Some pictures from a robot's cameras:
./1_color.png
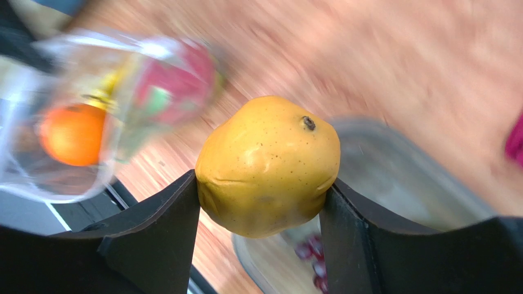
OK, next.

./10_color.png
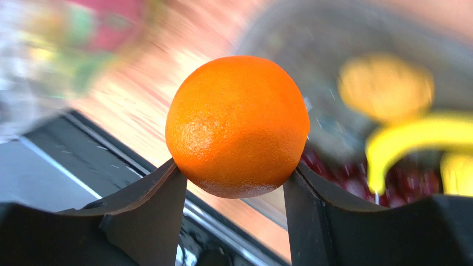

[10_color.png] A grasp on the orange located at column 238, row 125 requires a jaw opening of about 6.4 centimetres.
